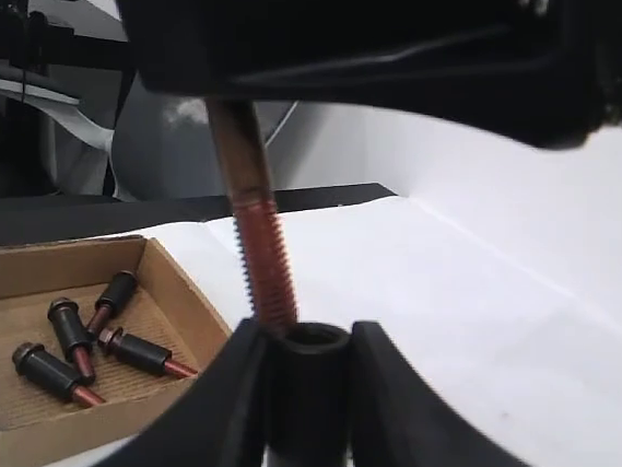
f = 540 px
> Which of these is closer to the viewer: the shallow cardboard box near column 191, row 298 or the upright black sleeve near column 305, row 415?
The upright black sleeve.
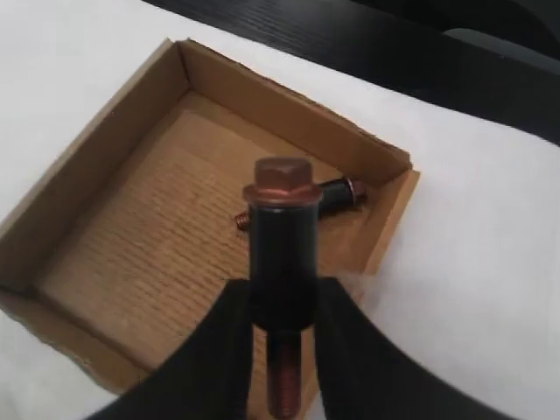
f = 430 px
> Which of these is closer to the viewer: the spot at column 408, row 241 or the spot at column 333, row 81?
The spot at column 408, row 241.
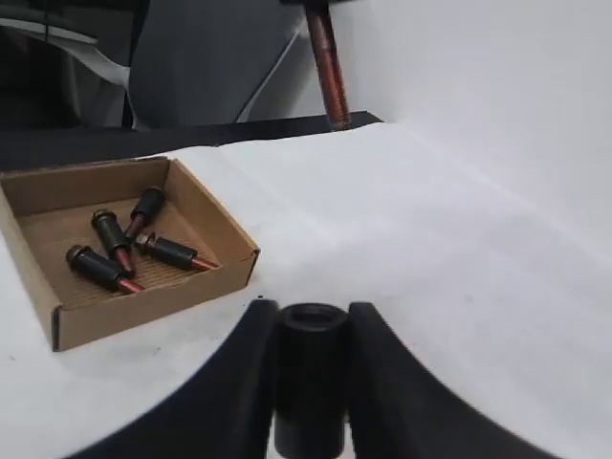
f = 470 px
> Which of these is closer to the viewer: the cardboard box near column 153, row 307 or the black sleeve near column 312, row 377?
The black sleeve.
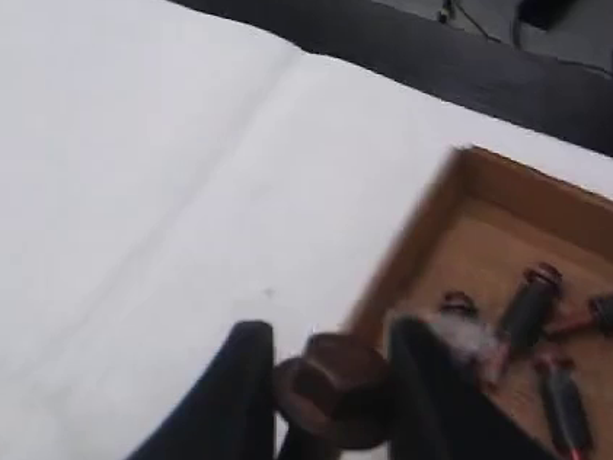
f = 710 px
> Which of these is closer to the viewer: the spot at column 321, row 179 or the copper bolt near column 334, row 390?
The copper bolt near column 334, row 390.
